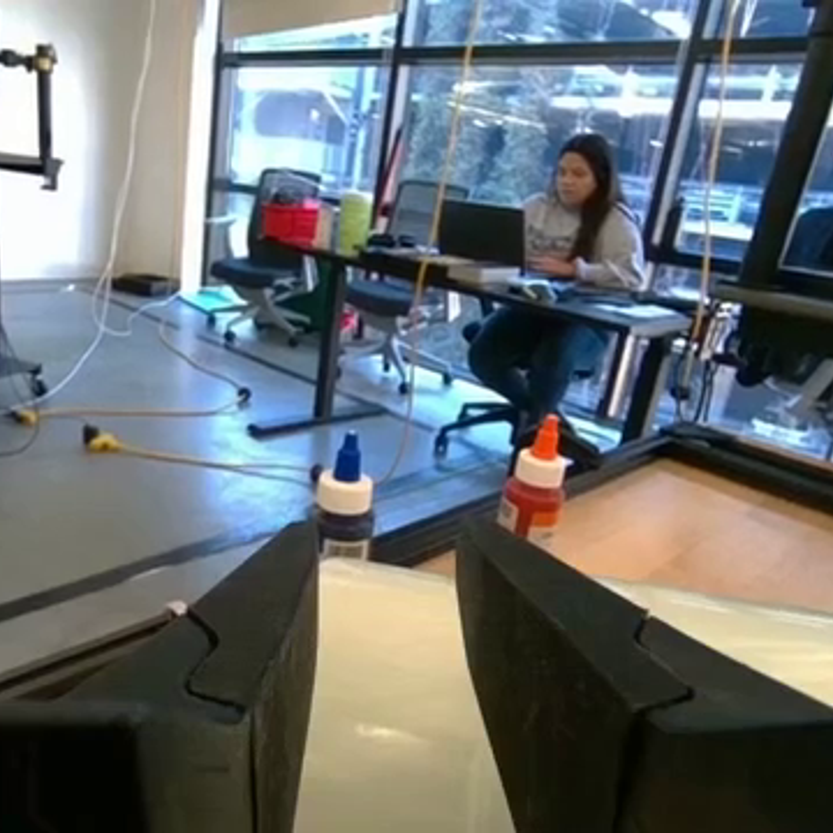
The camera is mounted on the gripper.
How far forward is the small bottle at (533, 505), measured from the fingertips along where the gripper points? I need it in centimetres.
I'd say 29.1 cm.
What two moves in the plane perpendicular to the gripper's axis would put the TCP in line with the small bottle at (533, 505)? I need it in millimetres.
To center the small bottle at (533, 505) on the tool axis, the gripper moves 119 mm right and 134 mm down.
